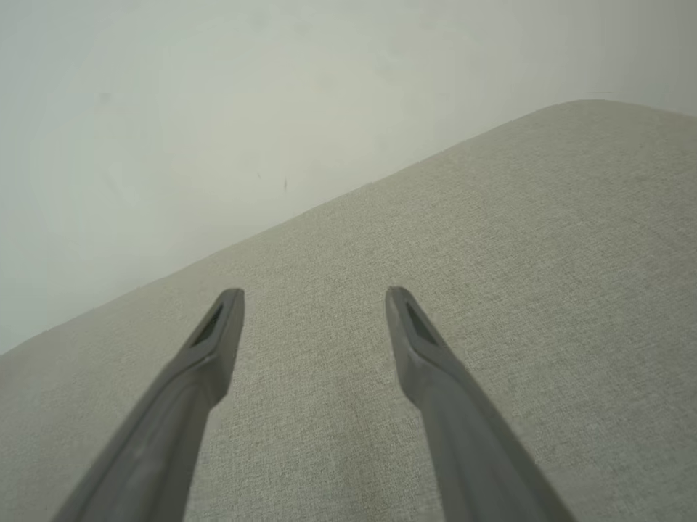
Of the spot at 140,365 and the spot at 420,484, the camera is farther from the spot at 140,365.
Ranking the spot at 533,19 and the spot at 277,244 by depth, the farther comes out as the spot at 533,19.
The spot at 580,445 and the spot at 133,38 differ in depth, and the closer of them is the spot at 580,445.
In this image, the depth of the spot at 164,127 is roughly 53 centimeters.
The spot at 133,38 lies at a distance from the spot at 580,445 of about 64 centimeters.
